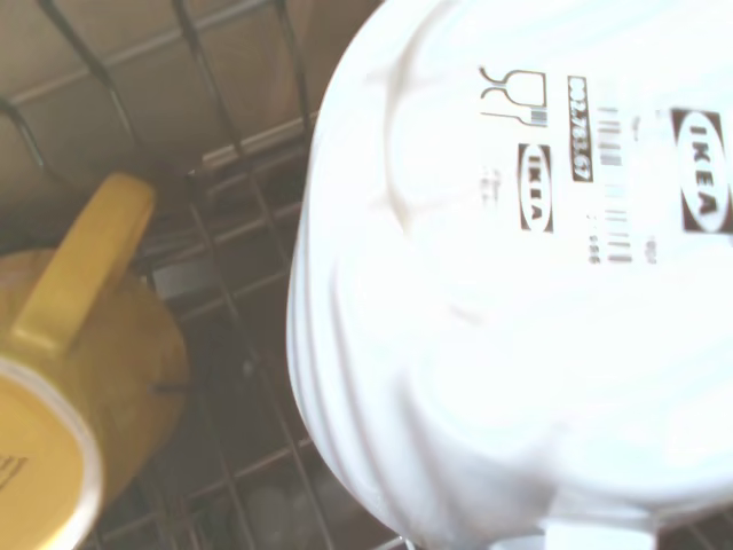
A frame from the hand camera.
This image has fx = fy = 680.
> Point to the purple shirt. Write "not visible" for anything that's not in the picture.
not visible
> Along the viewing direction, how far away is the yellow mug? Roughly is fine. Say it as you would aloud. Write "not visible" for anything that's not in the picture.
twenty-two centimetres
